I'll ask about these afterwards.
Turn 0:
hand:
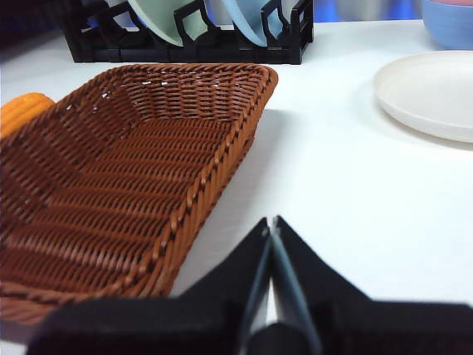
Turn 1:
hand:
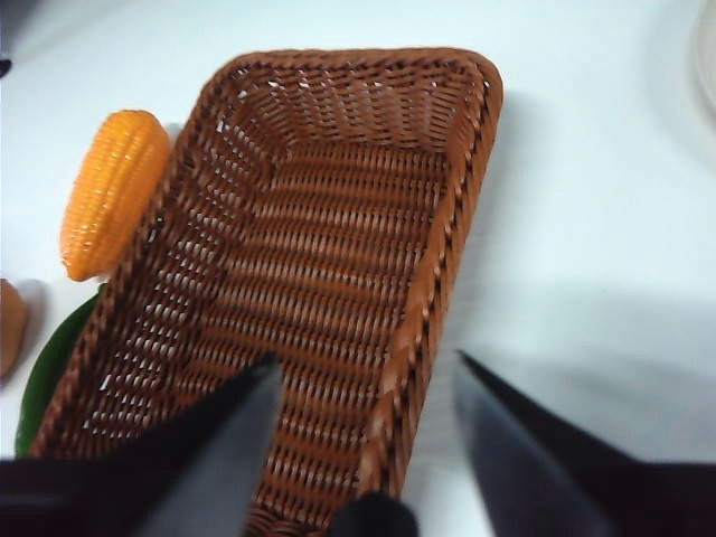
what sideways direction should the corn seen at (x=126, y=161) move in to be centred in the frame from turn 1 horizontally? Right.
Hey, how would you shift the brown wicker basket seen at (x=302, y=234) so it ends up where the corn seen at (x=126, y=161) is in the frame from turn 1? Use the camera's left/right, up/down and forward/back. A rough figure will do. 13 cm left, then 5 cm up, then 2 cm forward.
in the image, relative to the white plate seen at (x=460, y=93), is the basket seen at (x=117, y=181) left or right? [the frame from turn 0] Left.
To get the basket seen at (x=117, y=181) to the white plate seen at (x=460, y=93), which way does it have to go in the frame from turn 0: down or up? Up.
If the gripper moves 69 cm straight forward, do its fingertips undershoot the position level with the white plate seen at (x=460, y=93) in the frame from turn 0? Nope.
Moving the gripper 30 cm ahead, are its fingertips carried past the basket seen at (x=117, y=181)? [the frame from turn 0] Yep.
